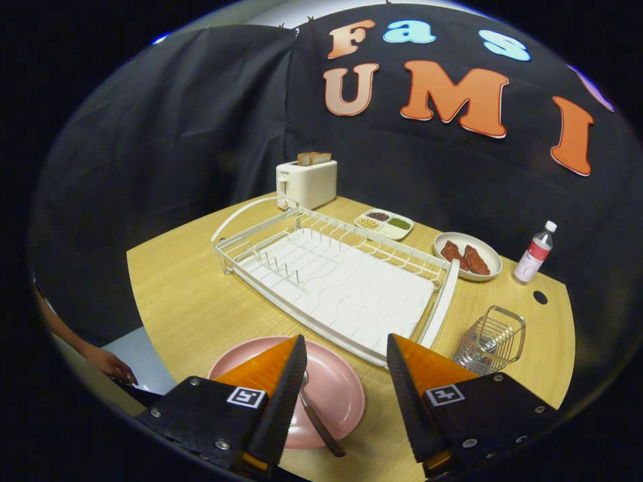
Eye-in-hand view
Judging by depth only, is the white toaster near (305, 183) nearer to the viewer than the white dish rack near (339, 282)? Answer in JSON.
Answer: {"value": false}
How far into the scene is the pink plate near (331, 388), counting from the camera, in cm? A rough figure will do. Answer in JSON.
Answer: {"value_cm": 20}
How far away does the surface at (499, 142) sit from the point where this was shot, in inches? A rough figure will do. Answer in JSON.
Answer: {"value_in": 16}
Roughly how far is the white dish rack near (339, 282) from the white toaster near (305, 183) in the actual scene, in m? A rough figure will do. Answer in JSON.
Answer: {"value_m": 0.35}
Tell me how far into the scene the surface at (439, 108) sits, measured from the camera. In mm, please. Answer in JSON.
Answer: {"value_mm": 479}
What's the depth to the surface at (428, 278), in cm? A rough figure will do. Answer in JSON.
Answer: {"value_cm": 39}
